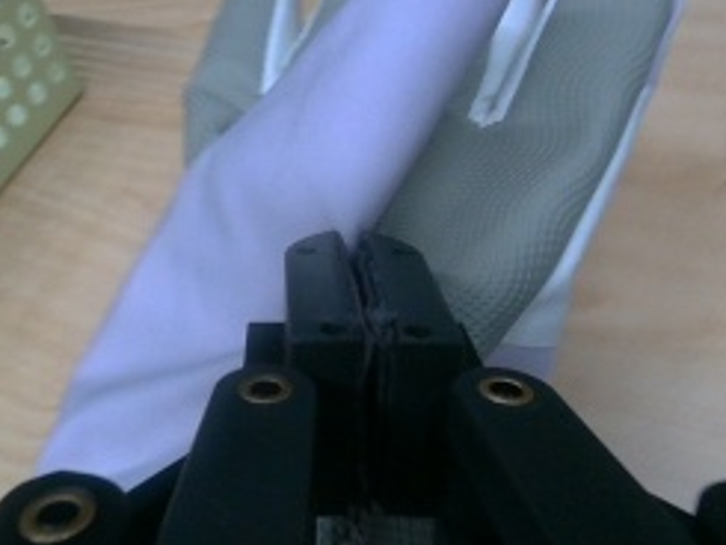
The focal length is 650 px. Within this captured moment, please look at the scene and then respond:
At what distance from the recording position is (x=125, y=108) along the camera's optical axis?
298mm

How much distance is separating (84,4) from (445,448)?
0.367m

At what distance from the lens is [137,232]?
0.833 ft

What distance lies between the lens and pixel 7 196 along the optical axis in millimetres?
270

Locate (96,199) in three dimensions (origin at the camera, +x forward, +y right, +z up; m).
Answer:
(0.265, -0.115, 0.031)

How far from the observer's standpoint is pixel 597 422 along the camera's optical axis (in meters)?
0.200

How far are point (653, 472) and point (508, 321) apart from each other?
0.345 ft

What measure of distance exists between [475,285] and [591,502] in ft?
0.207

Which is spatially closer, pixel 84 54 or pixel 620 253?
pixel 620 253

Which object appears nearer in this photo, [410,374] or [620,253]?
[410,374]

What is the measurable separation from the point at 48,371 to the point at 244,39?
0.135m

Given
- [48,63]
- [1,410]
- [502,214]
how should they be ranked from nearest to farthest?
[502,214]
[1,410]
[48,63]

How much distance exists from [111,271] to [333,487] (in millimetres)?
189

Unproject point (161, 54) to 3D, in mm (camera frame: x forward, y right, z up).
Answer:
(320, -104, 113)

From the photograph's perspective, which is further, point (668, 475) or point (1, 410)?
point (1, 410)

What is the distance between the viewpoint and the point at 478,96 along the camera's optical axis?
16.3 centimetres

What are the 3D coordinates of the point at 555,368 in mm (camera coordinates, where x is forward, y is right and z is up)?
(210, 59, -30)

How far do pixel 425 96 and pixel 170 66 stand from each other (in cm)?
24.3

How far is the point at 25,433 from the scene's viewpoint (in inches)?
8.13

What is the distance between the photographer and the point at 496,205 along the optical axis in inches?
5.19

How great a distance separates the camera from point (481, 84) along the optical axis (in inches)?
6.49

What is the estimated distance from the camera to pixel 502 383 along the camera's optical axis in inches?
2.97

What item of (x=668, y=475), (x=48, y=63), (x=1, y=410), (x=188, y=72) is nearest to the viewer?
(x=668, y=475)
